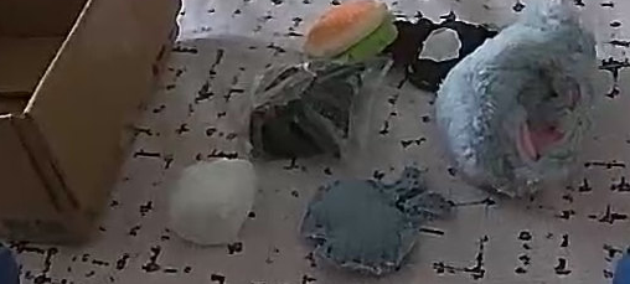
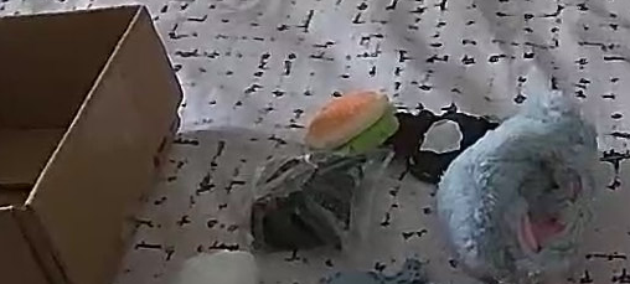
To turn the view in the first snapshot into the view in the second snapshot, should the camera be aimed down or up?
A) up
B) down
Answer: A) up
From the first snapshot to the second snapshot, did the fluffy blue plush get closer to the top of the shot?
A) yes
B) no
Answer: B) no
